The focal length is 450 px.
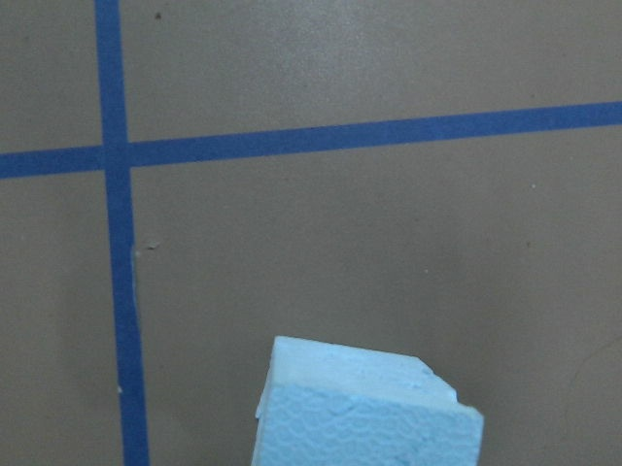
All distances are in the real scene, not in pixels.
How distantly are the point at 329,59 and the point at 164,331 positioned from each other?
0.421 ft

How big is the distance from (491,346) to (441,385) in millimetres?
50

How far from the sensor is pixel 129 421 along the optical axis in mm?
174

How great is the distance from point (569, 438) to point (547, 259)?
73 millimetres

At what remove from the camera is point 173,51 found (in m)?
0.182

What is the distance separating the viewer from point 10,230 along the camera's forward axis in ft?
0.575

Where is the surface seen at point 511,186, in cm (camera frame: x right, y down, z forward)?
(8.3, -1.8, 18.5)

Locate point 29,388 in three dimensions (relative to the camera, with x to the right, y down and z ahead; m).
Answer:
(-0.109, 0.061, 0.172)

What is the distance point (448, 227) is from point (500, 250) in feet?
0.076

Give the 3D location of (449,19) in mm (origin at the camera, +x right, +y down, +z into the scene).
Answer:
(58, -89, 188)

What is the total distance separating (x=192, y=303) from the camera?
0.177 m

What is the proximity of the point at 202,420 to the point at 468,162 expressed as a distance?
0.488 feet

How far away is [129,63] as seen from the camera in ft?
0.593

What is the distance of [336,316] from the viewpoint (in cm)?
17.9

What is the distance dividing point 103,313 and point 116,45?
0.353ft

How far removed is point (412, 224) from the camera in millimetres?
183

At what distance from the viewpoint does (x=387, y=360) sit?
6.50 inches

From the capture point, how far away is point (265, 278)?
0.179 m
